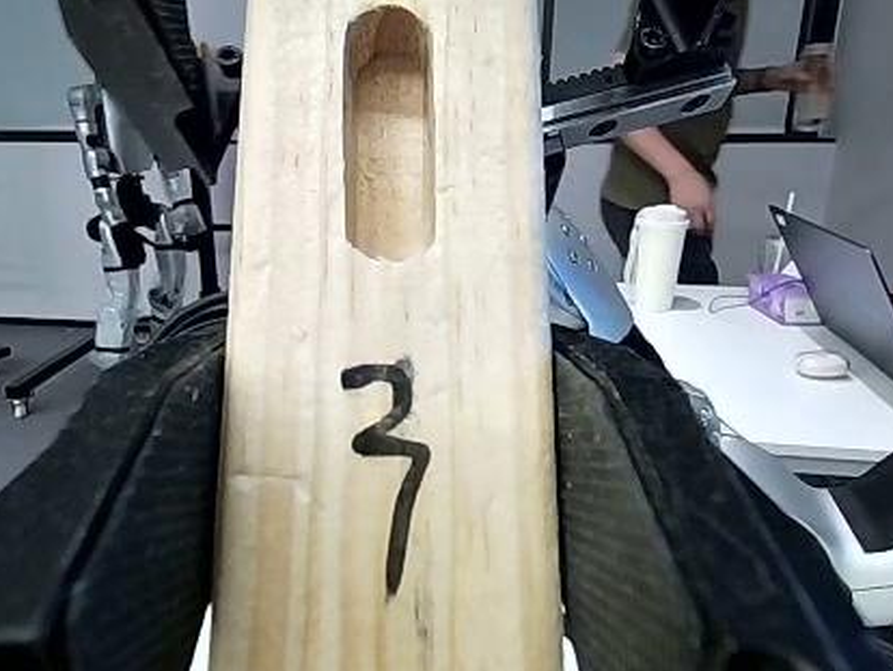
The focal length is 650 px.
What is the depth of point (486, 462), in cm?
7.7
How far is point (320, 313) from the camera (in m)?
0.081
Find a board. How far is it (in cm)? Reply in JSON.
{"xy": [387, 607], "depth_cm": 7.4}
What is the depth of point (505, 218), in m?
0.084
